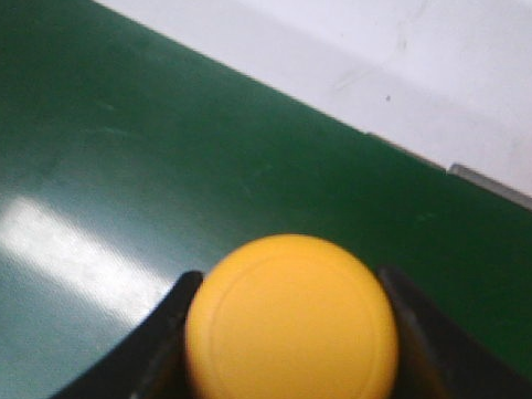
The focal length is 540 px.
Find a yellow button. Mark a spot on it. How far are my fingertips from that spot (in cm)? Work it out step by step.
Where the fingertips would meet: at (300, 312), depth ≈ 11.7 cm
Yellow button: at (291, 344), depth ≈ 8.5 cm
Ahead = object depth − fingertip depth = 8.5 − 11.7 = -3.2 cm
Right of the fingertips ≈ -0.2 cm
Down from the fingertips ≈ -0.4 cm
Distance = √(ahead² + right² + down²) = √((-3.2)² + (-0.2)² + (-0.4)²) = 3.2 cm
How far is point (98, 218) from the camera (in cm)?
18.6
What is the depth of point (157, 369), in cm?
7.7
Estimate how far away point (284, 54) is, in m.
0.29
